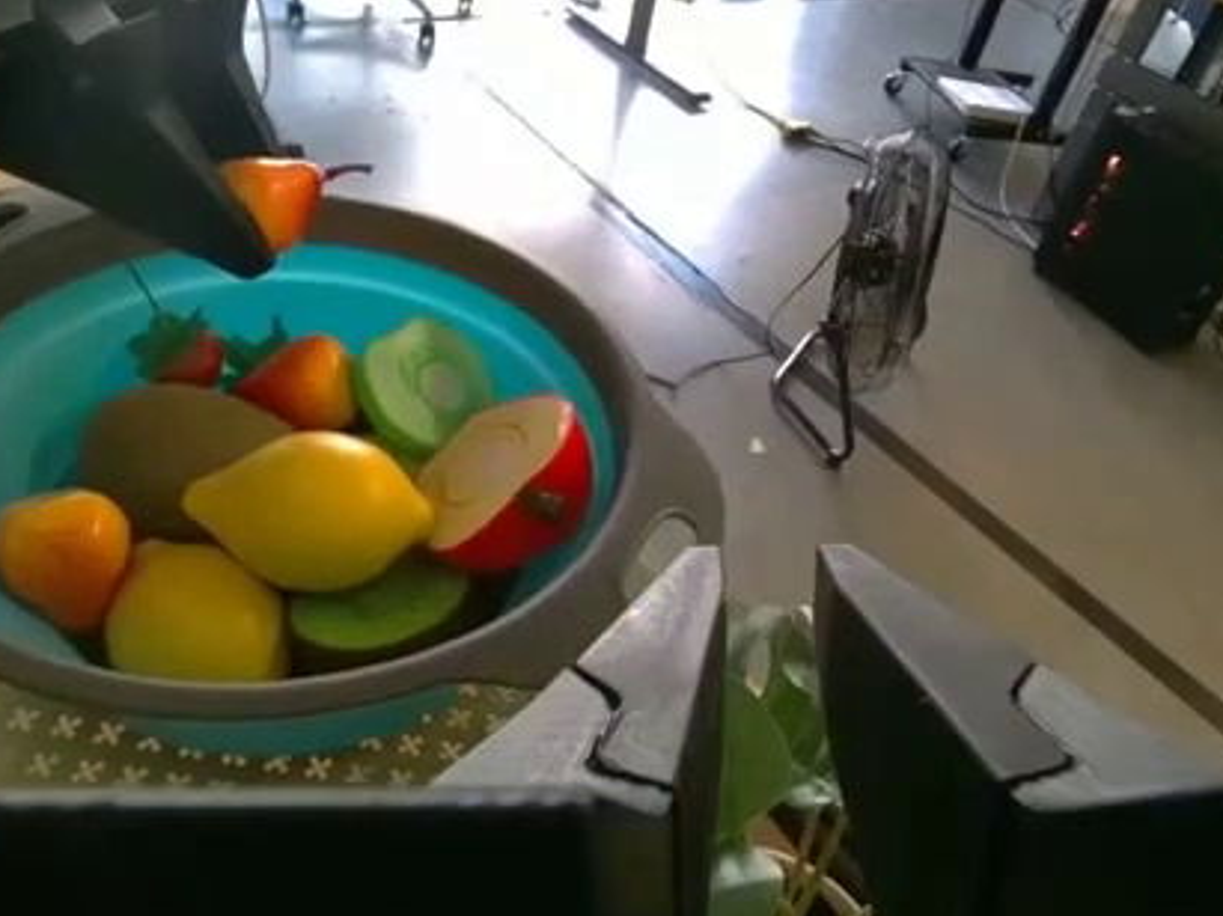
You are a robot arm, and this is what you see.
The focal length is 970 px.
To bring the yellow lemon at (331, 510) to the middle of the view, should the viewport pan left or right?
left
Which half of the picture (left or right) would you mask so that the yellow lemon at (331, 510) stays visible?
right
